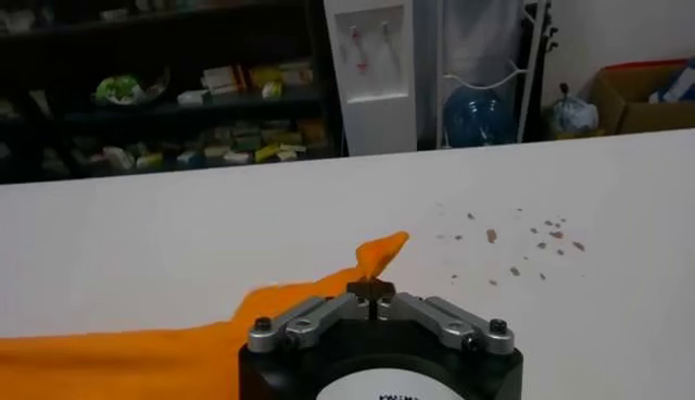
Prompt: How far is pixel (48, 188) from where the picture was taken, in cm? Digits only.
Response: 52.2

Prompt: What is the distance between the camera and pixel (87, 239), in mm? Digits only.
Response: 412

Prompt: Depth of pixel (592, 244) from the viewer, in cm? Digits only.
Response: 30.4

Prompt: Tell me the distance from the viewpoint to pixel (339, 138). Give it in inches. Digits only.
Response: 66.2

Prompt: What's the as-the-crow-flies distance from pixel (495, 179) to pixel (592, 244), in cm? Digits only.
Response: 11.4

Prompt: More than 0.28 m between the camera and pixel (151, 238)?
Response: yes

